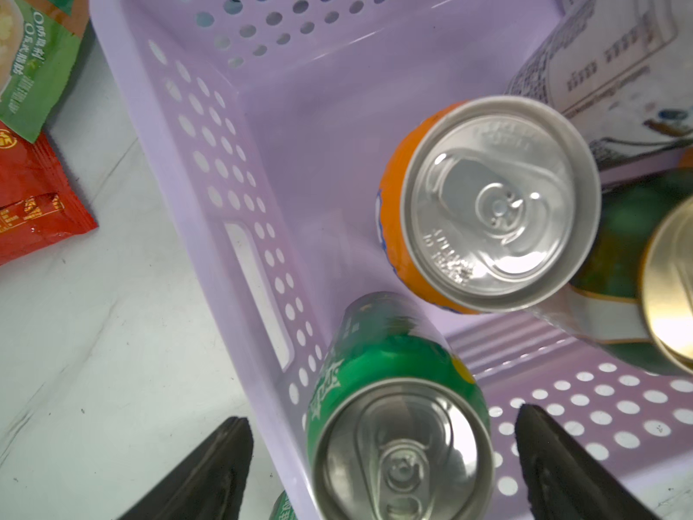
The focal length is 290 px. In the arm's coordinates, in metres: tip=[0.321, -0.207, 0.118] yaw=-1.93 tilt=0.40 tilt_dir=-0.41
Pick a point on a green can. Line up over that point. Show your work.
Green can: pixel (399, 450)
Going straight down, the gripper lands at: (363, 425)
Offset right in the image ≈ 0.011 m
Offset up in the image ≈ 0.000 m
Image right, in the arm's axes = (cos(yaw), sin(yaw)) = (cos(-1.93), sin(-1.93)) = (-0.352, -0.936)
Image up, in the arm's axes = (-sin(yaw), cos(yaw)) = (0.936, -0.352)
Move = offset right * image right + offset up * image up = 0.011 * (-0.352, -0.936) + 0.000 * (0.936, -0.352) = (-0.004, -0.010) m
New position = tip + move = (0.321, -0.207) + (-0.004, -0.010) = (0.317, -0.217) m
Distance to move = sqrt((-0.004)^2 + (-0.010)^2) = 0.011 m
Lined up before moving (within 0.02 m)? 0.011 < 0.02, so yes
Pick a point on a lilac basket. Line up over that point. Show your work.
Lilac basket: pixel (215, 149)
Going straight down, the gripper lands at: (363, 425)
Offset right in the image ≈ -0.067 m
Offset up in the image ≈ 0.096 m
Image right, in the arm's axes = (cos(yaw), sin(yaw)) = (cos(-1.93), sin(-1.93)) = (-0.352, -0.936)
Image up, in the arm's axes = (-sin(yaw), cos(yaw)) = (0.936, -0.352)
Move = offset right * image right + offset up * image up = -0.067 * (-0.352, -0.936) + 0.096 * (0.936, -0.352) = (0.113, 0.029) m
New position = tip + move = (0.321, -0.207) + (0.113, 0.029) = (0.434, -0.178) m
Distance to move = sqrt(0.113^2 + 0.029^2) = 0.117 m
Lined up before moving (within 0.02 m)? 0.117 >= 0.02, so no
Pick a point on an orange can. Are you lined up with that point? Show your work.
Orange can: pixel (499, 203)
Going straight down, the gripper lands at: (363, 425)
Offset right in the image ≈ 0.037 m
Offset up in the image ≈ 0.065 m
Image right, in the arm's axes = (cos(yaw), sin(yaw)) = (cos(-1.93), sin(-1.93)) = (-0.352, -0.936)
Image up, in the arm's axes = (-sin(yaw), cos(yaw)) = (0.936, -0.352)
Move = offset right * image right + offset up * image up = 0.037 * (-0.352, -0.936) + 0.065 * (0.936, -0.352) = (0.048, -0.058) m
New position = tip + move = (0.321, -0.207) + (0.048, -0.058) = (0.369, -0.265) m
Distance to move = sqrt(0.048^2 + (-0.058)^2) = 0.075 m
Lined up (within 0.02 m)? 0.075 >= 0.02, so no
